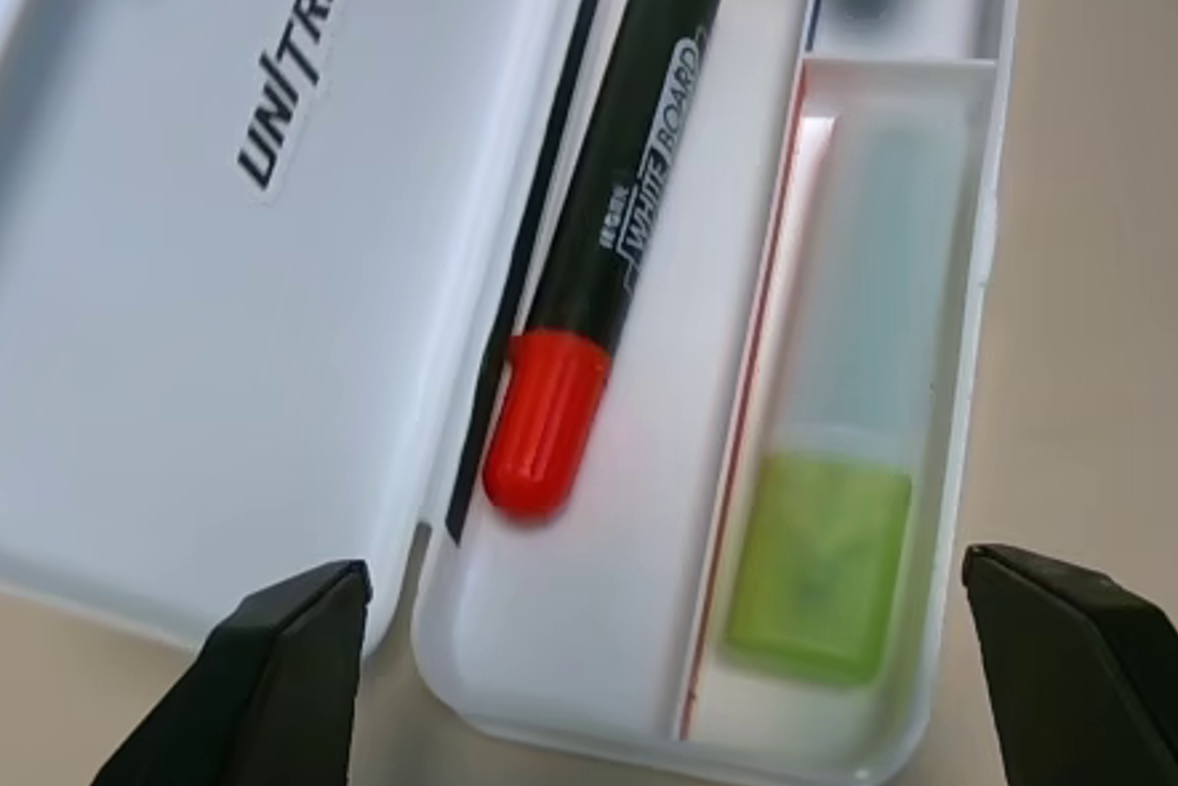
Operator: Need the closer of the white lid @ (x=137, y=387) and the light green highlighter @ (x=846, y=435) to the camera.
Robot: white lid
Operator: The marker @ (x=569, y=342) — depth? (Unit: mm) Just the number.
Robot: 184
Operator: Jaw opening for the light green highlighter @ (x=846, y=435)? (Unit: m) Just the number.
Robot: 0.027
